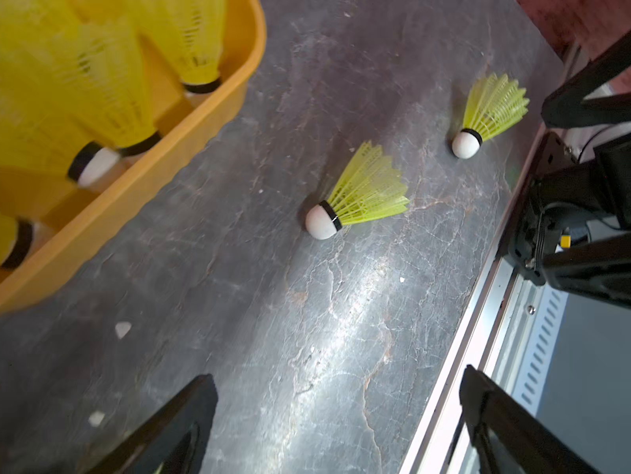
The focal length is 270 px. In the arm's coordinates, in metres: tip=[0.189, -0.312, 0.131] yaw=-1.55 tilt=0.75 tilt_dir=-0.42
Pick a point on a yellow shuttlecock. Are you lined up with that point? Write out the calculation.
Yellow shuttlecock: at (28, 129)
Where the gripper would land if it went straight down: (281, 335)
Gap right in the picture ≈ -0.140 m
Gap up in the picture ≈ 0.108 m
Picture right, in the arm's axes = (cos(yaw), sin(yaw)) = (cos(-1.55), sin(-1.55)) = (0.021, -1.000)
Picture up, in the arm's axes = (-sin(yaw), cos(yaw)) = (1.000, 0.021)
Move = gap right · picture right + gap up · picture up = -0.140 · (0.021, -1.000) + 0.108 · (1.000, 0.021) = (0.105, 0.142) m
Target = tip + move = (0.189, -0.312) + (0.105, 0.142) = (0.294, -0.170) m
Length of the move = √(0.105² + 0.142²) = 0.177 m
Lined up (within 0.02 m)? 0.177 ≥ 0.02, so no
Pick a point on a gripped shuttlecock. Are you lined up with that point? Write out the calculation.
Gripped shuttlecock: at (496, 104)
Where the gripper would land if it went straight down: (281, 335)
Gap right in the picture ≈ 0.206 m
Gap up in the picture ≈ 0.209 m
Picture right, in the arm's axes = (cos(yaw), sin(yaw)) = (cos(-1.55), sin(-1.55)) = (0.021, -1.000)
Picture up, in the arm's axes = (-sin(yaw), cos(yaw)) = (1.000, 0.021)
Move = gap right · picture right + gap up · picture up = 0.206 · (0.021, -1.000) + 0.209 · (1.000, 0.021) = (0.213, -0.202) m
Target = tip + move = (0.189, -0.312) + (0.213, -0.202) = (0.402, -0.514) m
Length of the move = √(0.213² + (-0.202)²) = 0.294 m
Lined up (within 0.02 m)? 0.294 ≥ 0.02, so no
